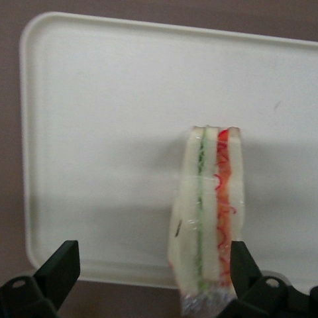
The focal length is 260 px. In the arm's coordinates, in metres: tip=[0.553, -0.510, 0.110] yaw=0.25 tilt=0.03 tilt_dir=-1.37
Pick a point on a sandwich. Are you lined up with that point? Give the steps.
Sandwich: at (209, 212)
Where the gripper would land: (163, 191)
Gap right in the image ~ 0.038 m
Gap up in the image ~ 0.004 m
Image right, in the arm's axes = (cos(yaw), sin(yaw)) = (cos(0.25), sin(0.25)) = (0.969, 0.247)
Image up, in the arm's axes = (-sin(yaw), cos(yaw)) = (-0.247, 0.969)
Move = gap right * image right + gap up * image up = 0.038 * (0.969, 0.247) + 0.004 * (-0.247, 0.969) = (0.036, 0.013) m
New position = tip + move = (0.553, -0.510) + (0.036, 0.013) = (0.589, -0.497) m
Length of the move = sqrt(0.036**2 + 0.013**2) = 0.038 m
Lined up (within 0.02 m)? 0.038 >= 0.02, so no
